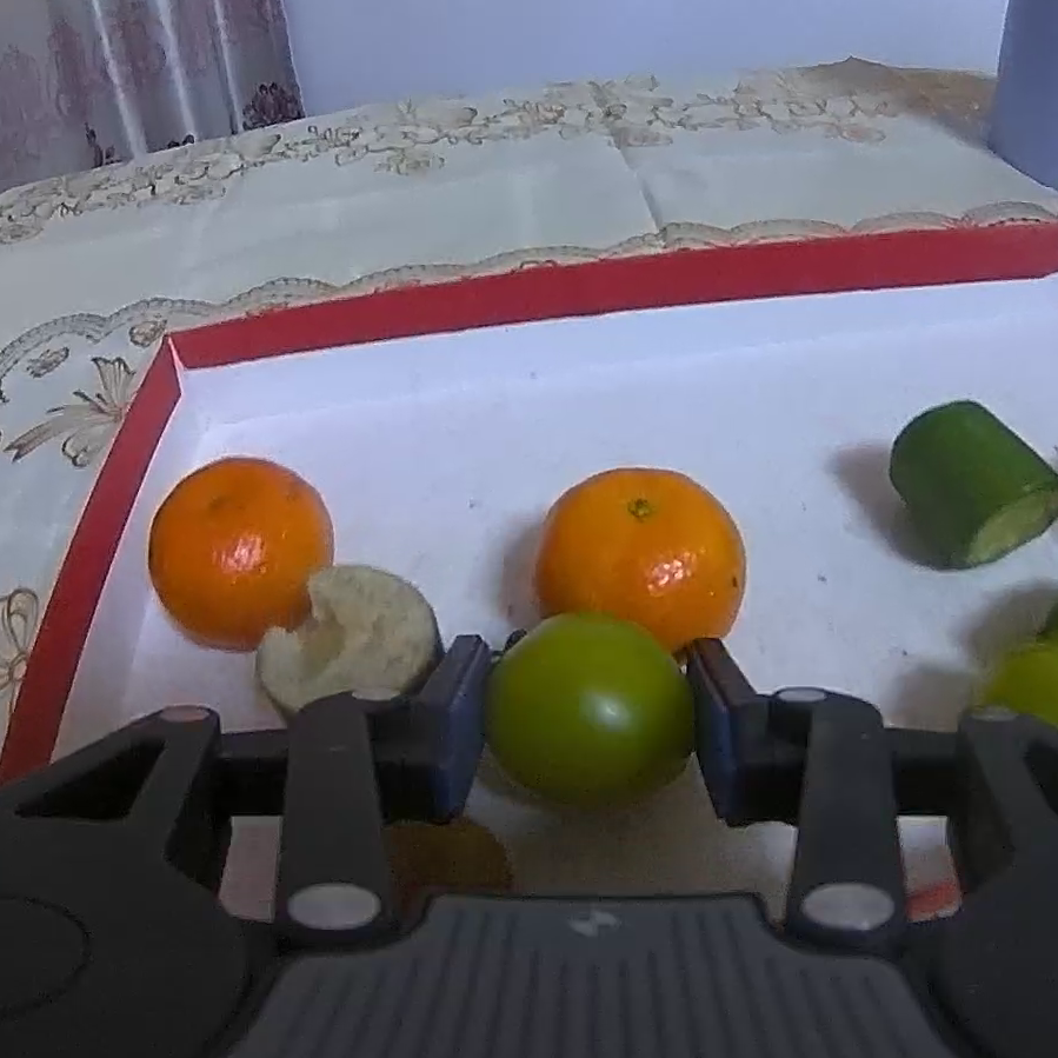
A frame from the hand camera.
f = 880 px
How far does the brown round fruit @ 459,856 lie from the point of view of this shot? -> Approximately 5.0 inches.
